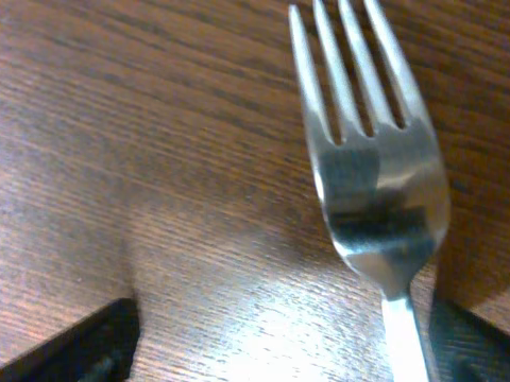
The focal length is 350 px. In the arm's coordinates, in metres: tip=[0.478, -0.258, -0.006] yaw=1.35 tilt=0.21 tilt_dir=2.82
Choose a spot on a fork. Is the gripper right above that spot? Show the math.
Fork: pixel (381, 185)
Spot straight below the gripper: (279, 312)
Error right in the image ≈ 0.021 m
Error up in the image ≈ 0.041 m
Image right, in the arm's axes = (cos(yaw), sin(yaw)) = (cos(1.35), sin(1.35)) = (0.219, 0.976)
Image up, in the arm's axes = (-sin(yaw), cos(yaw)) = (-0.976, 0.219)
Move = error right * image right + error up * image up = 0.021 * (0.219, 0.976) + 0.041 * (-0.976, 0.219) = (-0.035, 0.029) m
Goal = tip + move = (0.478, -0.258) + (-0.035, 0.029) = (0.443, -0.229) m
Distance to move = sqrt((-0.035)^2 + 0.029^2) = 0.045 m
Lined up (within 0.02 m)? 0.045 >= 0.02, so no
